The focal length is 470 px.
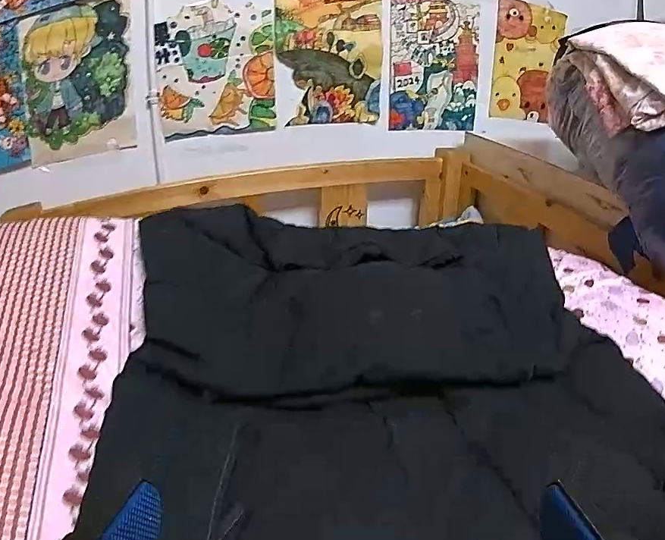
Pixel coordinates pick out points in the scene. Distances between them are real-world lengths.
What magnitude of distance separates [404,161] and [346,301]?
0.76m

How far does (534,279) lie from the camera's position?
1.751 feet

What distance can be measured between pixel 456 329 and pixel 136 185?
2.767 feet

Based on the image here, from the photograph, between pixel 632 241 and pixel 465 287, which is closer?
pixel 465 287

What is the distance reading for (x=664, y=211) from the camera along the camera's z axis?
52.7cm

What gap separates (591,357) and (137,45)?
1.00 metres

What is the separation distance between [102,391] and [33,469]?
108 millimetres

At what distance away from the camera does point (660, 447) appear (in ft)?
0.98

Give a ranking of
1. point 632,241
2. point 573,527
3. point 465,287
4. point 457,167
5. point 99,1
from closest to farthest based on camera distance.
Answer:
1. point 573,527
2. point 465,287
3. point 632,241
4. point 99,1
5. point 457,167

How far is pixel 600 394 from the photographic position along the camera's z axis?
377 millimetres

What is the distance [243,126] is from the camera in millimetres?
1026

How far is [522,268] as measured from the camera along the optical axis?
552 millimetres

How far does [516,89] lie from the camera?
3.907 feet

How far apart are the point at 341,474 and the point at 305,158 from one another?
3.017ft

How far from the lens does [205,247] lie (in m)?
0.51

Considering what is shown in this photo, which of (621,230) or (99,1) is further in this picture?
(99,1)

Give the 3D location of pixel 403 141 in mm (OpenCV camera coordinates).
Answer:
(180, -337, 1167)

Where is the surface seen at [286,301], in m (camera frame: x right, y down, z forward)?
(-0.045, 0.030, 0.452)

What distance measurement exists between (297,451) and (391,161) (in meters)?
0.91

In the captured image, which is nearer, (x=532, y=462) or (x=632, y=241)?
(x=532, y=462)

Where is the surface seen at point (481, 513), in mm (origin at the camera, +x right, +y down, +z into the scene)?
(92, 146, 246)

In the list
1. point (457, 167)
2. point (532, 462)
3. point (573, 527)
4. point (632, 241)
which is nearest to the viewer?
point (573, 527)

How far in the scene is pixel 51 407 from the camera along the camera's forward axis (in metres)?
0.34
